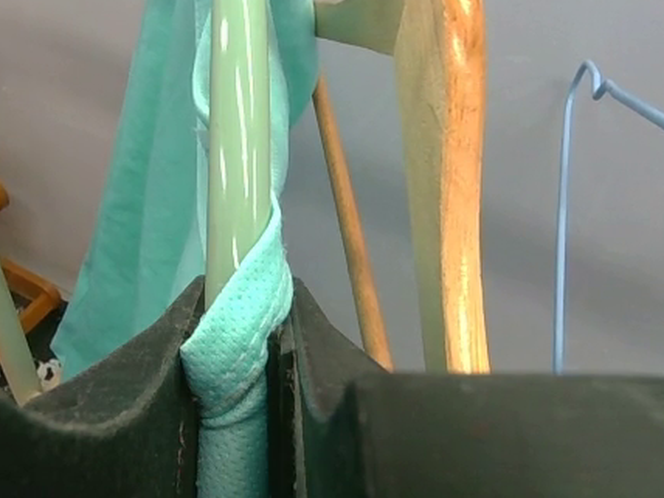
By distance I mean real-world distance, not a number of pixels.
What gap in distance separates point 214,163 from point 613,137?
0.36 metres

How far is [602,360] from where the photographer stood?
1.692ft

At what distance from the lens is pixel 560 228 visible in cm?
45.4

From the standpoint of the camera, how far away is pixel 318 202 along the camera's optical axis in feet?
1.68

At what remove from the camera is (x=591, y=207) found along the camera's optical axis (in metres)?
0.44

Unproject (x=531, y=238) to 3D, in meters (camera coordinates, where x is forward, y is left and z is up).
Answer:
(0.468, -0.147, 0.009)

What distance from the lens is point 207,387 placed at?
0.322ft

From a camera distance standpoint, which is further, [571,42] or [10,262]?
[10,262]

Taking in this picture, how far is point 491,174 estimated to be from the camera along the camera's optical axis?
0.45 m

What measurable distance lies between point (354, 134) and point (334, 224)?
90 millimetres

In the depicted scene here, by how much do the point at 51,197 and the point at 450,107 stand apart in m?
0.58

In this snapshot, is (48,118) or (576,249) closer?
(576,249)

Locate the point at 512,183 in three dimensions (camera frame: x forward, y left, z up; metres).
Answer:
(0.445, -0.128, 0.047)

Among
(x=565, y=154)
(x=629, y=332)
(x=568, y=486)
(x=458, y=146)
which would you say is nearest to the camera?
(x=568, y=486)

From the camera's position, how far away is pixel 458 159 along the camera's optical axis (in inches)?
6.11

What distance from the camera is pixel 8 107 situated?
56.6 centimetres

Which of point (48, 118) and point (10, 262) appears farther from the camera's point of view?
point (10, 262)

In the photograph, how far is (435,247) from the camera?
0.531 ft

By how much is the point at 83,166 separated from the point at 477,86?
1.695ft

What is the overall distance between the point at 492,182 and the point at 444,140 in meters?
0.31

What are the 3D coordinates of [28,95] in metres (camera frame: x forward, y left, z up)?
(0.546, 0.286, 0.145)

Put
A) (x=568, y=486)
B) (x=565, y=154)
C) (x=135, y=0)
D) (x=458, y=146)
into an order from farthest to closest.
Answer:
(x=135, y=0) > (x=565, y=154) > (x=458, y=146) > (x=568, y=486)

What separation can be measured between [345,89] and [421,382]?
424mm
